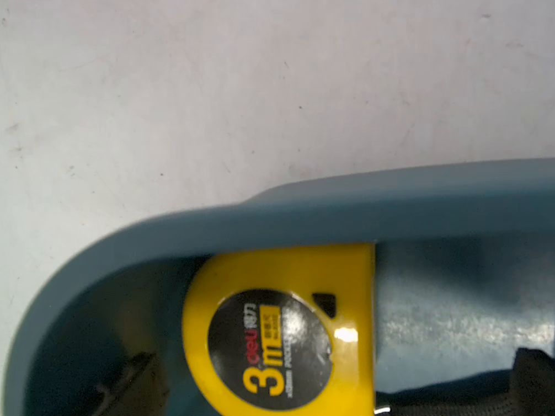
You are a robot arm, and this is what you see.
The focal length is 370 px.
The small yellow plastic tape measure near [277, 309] lies roughly 2 cm from the fingertips.
